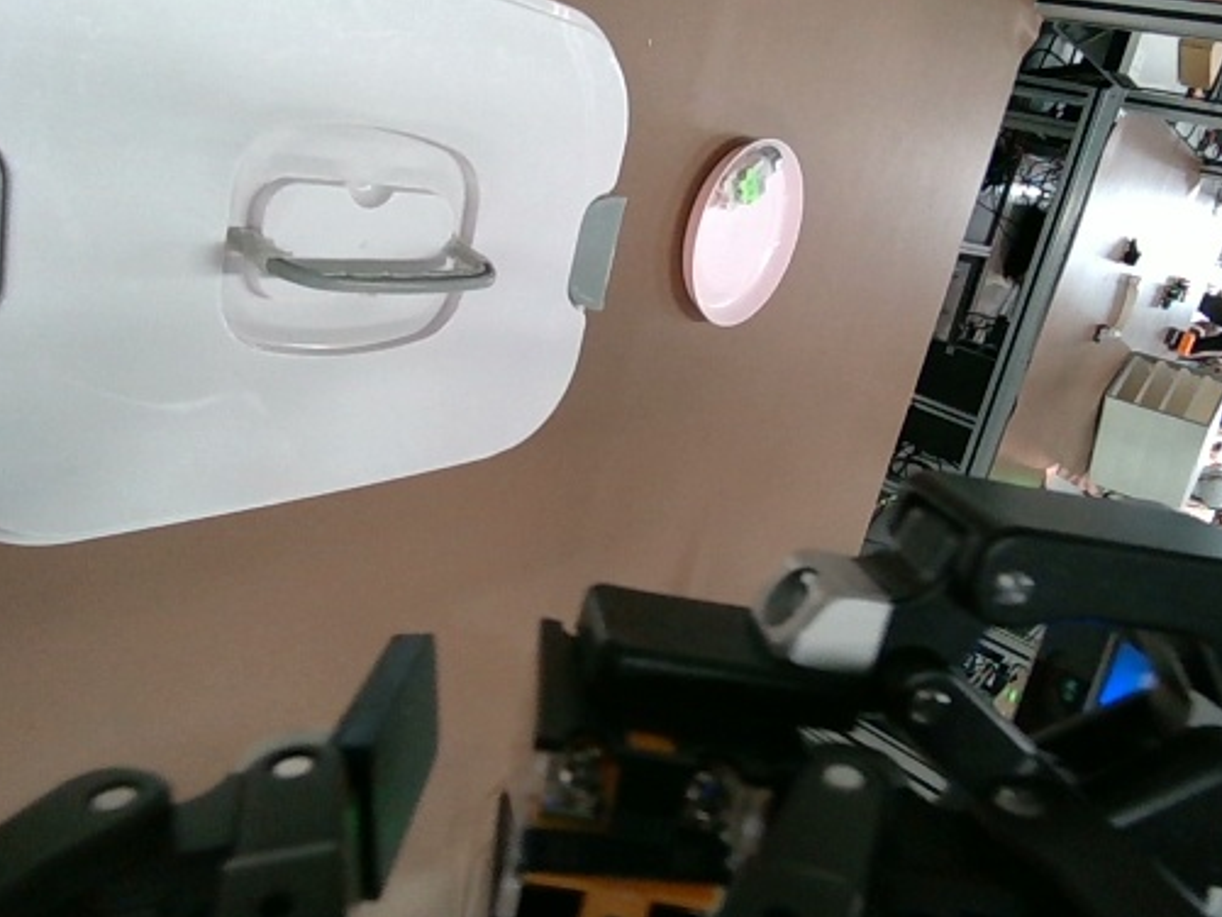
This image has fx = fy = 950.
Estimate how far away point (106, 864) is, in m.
0.10
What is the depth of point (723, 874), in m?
0.12
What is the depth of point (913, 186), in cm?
121.5
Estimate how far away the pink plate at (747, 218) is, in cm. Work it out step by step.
Real size ≈ 18.1 cm
Edges: (712, 322), (773, 139)
Apparent size = sqrt((773 - 712)^2 + (322 - 139)^2) = 193 px
Distance = focal length * real size / apparent size = 950 * 18.1 / 193 = 89.1 cm
